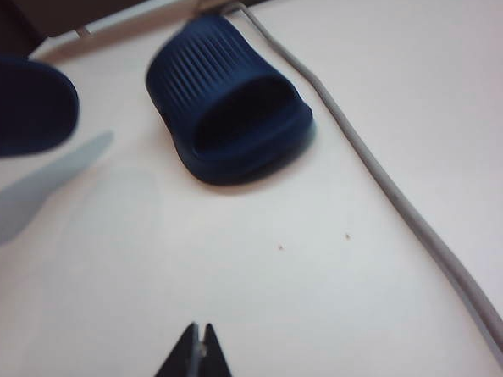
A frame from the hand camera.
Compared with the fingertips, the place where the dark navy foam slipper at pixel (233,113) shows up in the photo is higher.
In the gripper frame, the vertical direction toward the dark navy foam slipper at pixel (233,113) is down.
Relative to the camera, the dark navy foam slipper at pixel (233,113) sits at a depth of 32.6cm.
